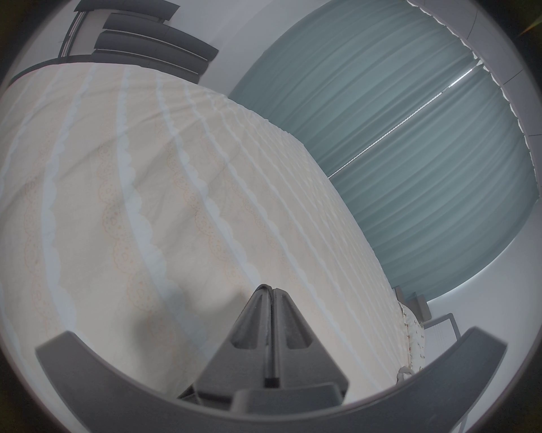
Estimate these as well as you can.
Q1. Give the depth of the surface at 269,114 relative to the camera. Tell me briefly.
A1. Looks like 1385 millimetres.

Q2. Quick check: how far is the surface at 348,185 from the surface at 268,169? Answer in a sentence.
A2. My estimate is 1127 millimetres.

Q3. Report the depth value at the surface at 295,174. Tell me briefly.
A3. Maybe 443 millimetres.

